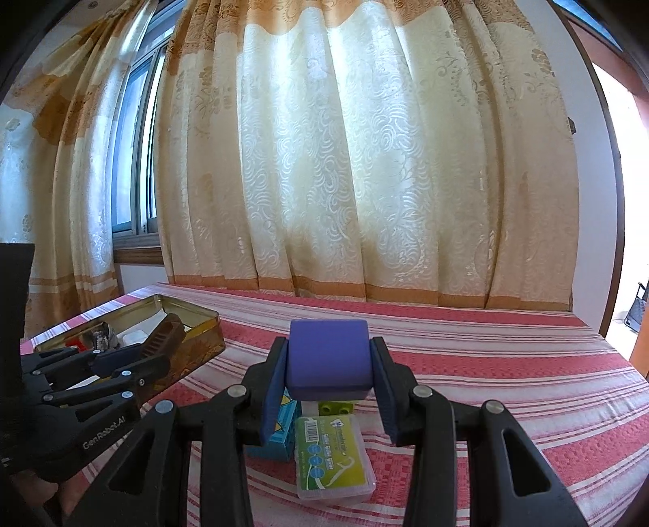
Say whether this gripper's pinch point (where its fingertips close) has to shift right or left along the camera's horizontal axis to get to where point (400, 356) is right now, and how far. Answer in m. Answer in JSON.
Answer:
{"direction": "right", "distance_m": 0.096}

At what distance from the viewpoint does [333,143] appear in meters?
0.414

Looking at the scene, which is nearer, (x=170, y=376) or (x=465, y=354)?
(x=170, y=376)

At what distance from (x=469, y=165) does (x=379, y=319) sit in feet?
1.098

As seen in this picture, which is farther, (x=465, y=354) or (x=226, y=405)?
(x=465, y=354)

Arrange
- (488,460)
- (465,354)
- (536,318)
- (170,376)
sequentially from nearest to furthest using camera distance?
1. (488,460)
2. (170,376)
3. (465,354)
4. (536,318)

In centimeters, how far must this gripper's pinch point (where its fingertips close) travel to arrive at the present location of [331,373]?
2.8

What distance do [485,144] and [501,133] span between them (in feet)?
0.153

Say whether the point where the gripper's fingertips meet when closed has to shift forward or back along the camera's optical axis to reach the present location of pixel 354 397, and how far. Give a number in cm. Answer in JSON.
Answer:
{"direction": "back", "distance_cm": 2.5}

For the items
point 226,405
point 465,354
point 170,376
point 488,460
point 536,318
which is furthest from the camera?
point 536,318

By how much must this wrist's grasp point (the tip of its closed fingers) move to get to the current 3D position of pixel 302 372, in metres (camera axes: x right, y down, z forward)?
(-0.012, 0.004, -0.027)

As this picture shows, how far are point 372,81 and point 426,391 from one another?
52.1 cm

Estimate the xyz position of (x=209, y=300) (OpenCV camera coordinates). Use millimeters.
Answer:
(-267, 48, 521)

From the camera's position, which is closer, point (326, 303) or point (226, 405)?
point (226, 405)

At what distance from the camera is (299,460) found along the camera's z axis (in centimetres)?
14.0

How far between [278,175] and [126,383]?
49.6cm

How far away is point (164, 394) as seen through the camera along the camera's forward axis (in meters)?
0.218

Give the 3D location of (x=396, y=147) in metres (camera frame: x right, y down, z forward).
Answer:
(0.124, -0.239, 0.395)

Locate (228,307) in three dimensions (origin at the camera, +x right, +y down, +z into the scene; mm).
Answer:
(-203, 58, 482)

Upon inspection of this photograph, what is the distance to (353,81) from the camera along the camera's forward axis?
0.390 meters

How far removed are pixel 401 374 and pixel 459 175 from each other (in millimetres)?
440

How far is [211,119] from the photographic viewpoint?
45.1 cm

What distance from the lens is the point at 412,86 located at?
0.346 metres

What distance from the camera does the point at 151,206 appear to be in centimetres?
82.4

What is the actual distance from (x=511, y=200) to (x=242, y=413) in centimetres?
50.5

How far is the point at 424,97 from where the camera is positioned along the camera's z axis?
36.1 centimetres

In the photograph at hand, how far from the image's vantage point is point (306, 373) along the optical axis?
0.333 ft
